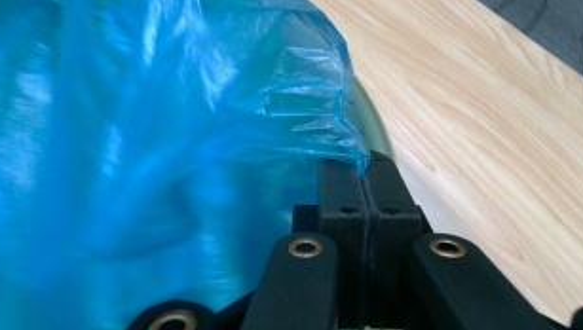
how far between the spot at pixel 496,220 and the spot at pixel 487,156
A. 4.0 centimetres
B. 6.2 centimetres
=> B
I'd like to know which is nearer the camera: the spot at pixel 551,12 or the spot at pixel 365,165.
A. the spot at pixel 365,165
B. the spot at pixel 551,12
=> A
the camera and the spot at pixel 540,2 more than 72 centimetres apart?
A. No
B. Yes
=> B
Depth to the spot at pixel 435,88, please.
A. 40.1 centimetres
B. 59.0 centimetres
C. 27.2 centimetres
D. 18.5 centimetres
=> A
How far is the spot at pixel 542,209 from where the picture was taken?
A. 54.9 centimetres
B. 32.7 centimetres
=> B
